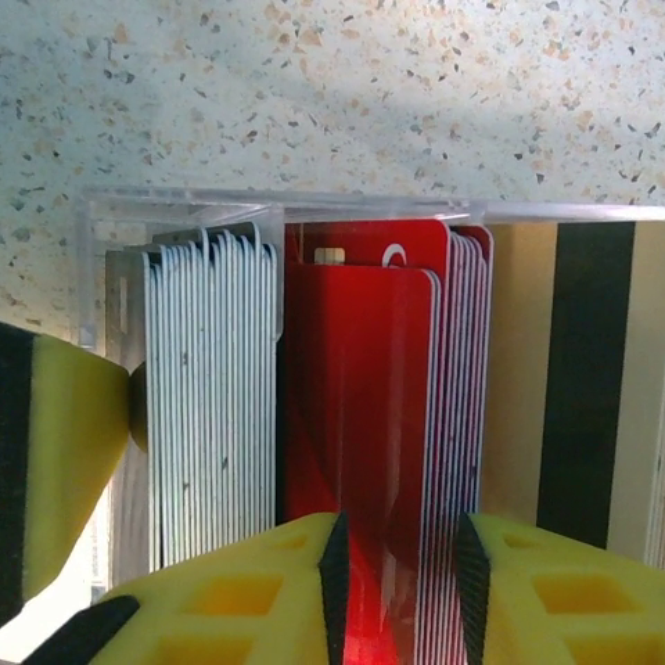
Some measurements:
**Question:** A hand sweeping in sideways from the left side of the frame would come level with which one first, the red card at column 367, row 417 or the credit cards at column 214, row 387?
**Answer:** the credit cards

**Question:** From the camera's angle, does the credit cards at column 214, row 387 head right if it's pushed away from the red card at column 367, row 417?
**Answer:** no

